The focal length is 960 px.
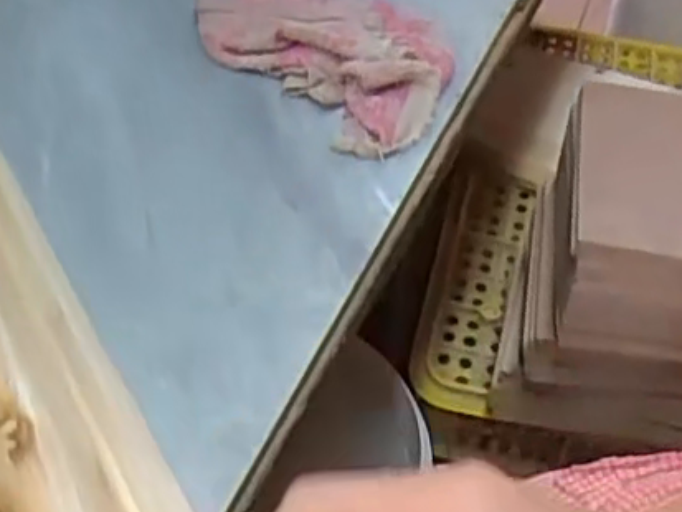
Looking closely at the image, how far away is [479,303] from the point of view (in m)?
0.913

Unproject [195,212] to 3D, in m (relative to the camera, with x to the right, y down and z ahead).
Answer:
(-0.071, -0.022, 0.475)

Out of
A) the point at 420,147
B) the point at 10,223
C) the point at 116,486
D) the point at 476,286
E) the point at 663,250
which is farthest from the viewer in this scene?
the point at 476,286

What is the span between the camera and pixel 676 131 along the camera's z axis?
2.371ft

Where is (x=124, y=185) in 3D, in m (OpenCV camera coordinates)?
(-0.108, -0.035, 0.485)

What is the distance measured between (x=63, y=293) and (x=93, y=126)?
0.410 feet

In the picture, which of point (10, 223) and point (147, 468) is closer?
point (147, 468)

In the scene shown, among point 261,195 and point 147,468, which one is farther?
point 261,195

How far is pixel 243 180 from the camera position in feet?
1.600

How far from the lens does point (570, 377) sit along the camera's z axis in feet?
2.479

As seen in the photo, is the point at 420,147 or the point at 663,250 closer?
the point at 420,147

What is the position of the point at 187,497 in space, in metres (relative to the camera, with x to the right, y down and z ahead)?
(-0.058, 0.092, 0.372)

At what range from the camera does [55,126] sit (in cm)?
51.0

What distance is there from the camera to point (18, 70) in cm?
53.3

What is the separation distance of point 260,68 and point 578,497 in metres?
0.279

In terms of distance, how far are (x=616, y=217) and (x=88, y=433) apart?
1.359 ft

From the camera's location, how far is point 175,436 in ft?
1.276

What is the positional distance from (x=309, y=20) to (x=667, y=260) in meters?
0.292

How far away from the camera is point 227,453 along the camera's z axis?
0.386 meters

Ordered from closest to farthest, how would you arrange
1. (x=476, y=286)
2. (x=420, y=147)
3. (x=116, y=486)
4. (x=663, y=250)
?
(x=116, y=486)
(x=420, y=147)
(x=663, y=250)
(x=476, y=286)

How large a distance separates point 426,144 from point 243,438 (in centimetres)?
18.6

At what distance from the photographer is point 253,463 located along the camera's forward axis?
38.4cm

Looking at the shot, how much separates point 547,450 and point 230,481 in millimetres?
549
